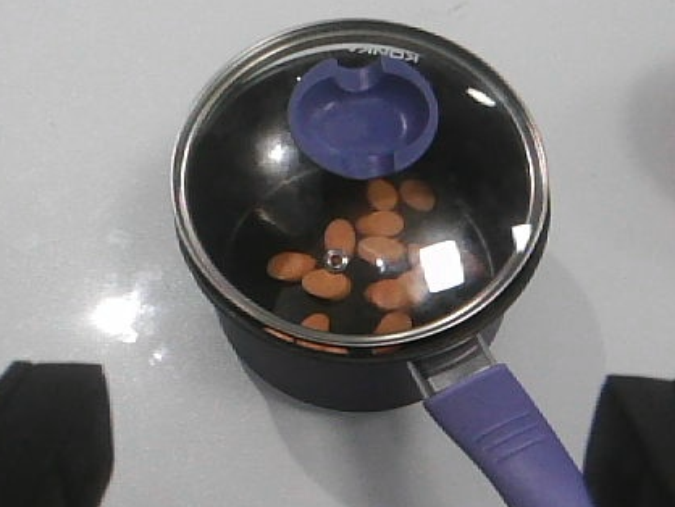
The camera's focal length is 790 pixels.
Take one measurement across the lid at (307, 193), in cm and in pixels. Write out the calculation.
Actual span ≈ 16.8 cm
Edges: (176, 215), (542, 154)
Apparent span = √((542 - 176)² + (215 - 154)²) = 371 px
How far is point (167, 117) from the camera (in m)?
0.50
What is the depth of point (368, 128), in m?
0.32
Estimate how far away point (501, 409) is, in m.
0.31
